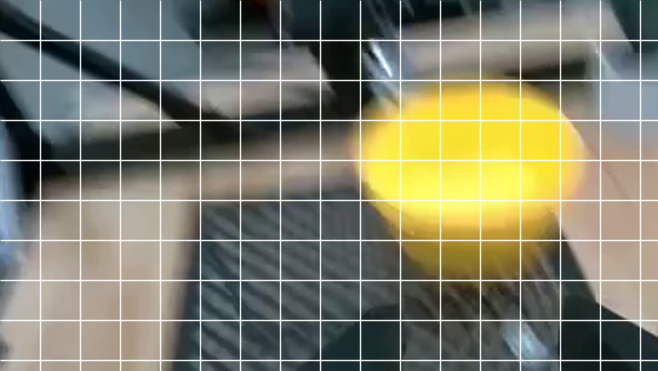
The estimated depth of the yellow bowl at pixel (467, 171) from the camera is 32.5cm.
